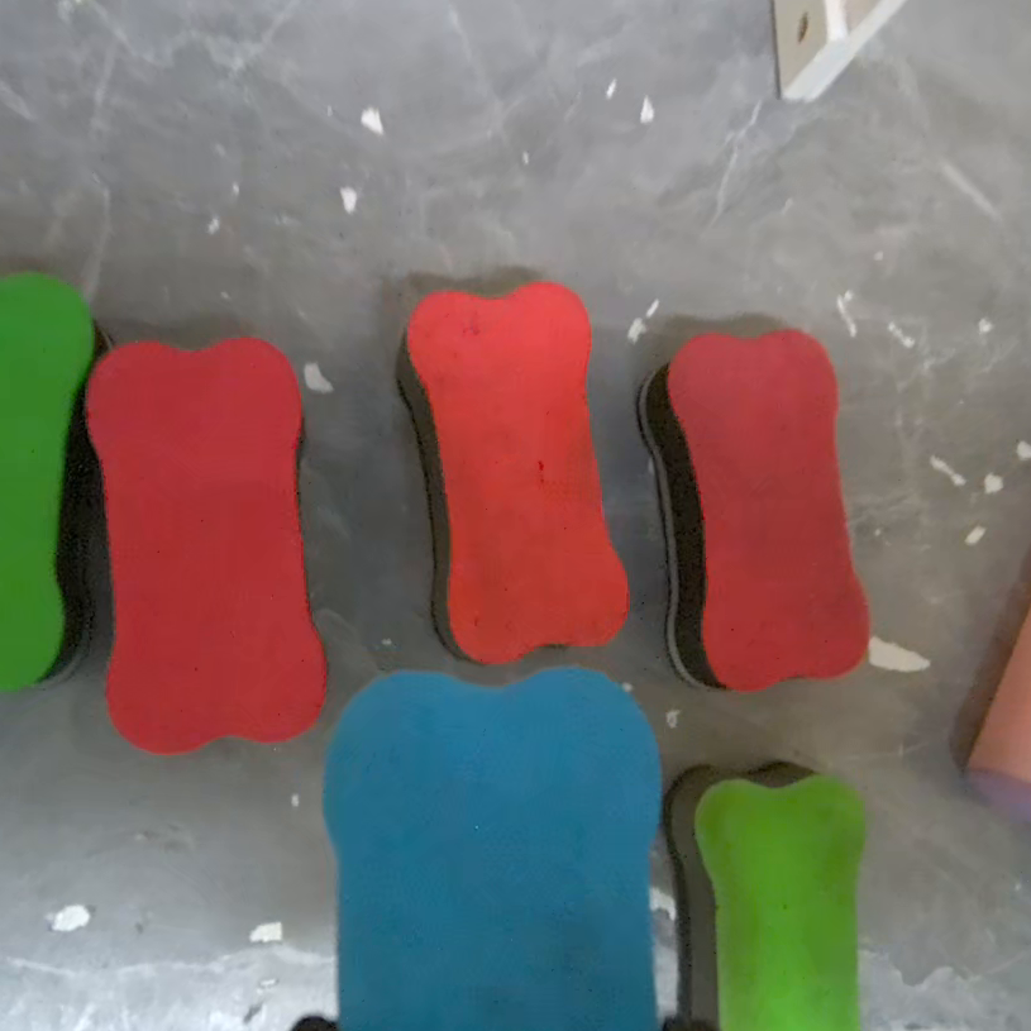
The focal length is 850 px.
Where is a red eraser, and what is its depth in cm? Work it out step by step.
Position in the image: (192, 418)
Edge pixels: (191, 351), (221, 736)
Size in pixels = sqrt((221 - 191)**2 + (736 - 351)**2) = 386 px
Actual size ~ 6.8 cm
Distance = focal length * actual size / size in pixels = 850 * 6.8 / 386 = 15.0 cm
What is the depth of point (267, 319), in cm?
18.3
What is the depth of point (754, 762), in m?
0.197
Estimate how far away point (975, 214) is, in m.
0.217
